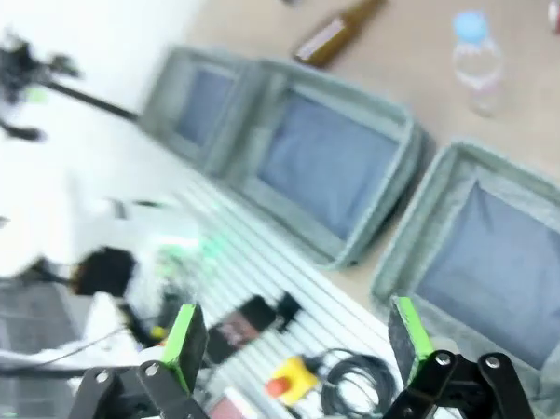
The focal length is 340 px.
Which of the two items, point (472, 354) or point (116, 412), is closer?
point (116, 412)

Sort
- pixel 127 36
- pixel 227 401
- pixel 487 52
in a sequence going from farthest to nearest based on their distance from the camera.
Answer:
pixel 127 36
pixel 227 401
pixel 487 52

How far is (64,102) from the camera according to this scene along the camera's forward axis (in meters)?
1.024

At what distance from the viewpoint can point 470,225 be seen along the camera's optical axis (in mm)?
379

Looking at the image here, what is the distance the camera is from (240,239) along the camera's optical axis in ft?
2.644

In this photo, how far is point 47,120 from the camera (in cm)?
103.7

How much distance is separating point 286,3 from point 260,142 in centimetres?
33.2

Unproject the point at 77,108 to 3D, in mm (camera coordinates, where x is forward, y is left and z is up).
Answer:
(1068, 754, 377)

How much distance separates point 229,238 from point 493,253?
2.003ft

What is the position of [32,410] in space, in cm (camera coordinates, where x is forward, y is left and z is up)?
(138.0, 151.3, -120.6)

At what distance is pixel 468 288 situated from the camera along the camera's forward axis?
36.7 cm

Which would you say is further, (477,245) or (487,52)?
(477,245)

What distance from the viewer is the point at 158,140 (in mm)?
773

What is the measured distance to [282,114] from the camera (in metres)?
0.586

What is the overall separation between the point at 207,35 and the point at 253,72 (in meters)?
0.405

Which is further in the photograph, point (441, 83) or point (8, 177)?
point (8, 177)

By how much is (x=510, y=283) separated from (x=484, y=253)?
0.168 ft

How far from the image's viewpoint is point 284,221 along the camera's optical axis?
53.7 cm

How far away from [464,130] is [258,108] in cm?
34.1

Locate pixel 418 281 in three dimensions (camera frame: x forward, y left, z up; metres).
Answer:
(0.408, -0.180, -0.094)

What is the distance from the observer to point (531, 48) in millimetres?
351

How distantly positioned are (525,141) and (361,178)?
9.49 inches

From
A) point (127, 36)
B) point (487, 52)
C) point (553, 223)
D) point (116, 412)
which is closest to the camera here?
point (116, 412)
